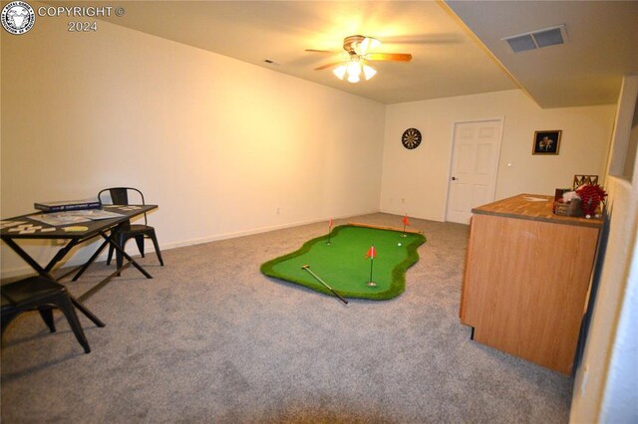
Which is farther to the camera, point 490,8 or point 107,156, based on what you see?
point 107,156

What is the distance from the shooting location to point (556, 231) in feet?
5.61

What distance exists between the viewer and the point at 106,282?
2.62 metres

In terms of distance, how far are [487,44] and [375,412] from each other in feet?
9.44

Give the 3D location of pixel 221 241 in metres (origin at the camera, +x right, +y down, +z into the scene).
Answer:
(-1.48, 0.45, 4.26)

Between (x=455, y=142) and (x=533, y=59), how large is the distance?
3.41m

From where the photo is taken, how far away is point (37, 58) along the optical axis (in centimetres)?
276

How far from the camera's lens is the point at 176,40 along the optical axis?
3.53m

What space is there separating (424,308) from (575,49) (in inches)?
105

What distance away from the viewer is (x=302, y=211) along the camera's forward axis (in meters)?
5.50

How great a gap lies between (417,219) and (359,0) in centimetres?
491

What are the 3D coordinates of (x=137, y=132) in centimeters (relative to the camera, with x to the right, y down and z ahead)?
(-223, -97, 344)

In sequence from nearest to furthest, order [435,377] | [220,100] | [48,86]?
[435,377]
[48,86]
[220,100]

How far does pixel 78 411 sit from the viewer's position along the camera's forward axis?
138 cm

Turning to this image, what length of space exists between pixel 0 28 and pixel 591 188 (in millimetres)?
4943

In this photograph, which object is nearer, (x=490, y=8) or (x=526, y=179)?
(x=490, y=8)

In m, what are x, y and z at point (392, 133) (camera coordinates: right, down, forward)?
(1.80, -1.92, 6.88)

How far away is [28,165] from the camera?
9.22 feet

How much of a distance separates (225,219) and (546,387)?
4.02m

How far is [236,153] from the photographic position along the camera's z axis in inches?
171

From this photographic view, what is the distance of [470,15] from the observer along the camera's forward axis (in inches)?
75.2

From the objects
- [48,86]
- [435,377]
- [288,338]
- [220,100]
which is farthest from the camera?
[220,100]

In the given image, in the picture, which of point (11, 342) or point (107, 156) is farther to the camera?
point (107, 156)
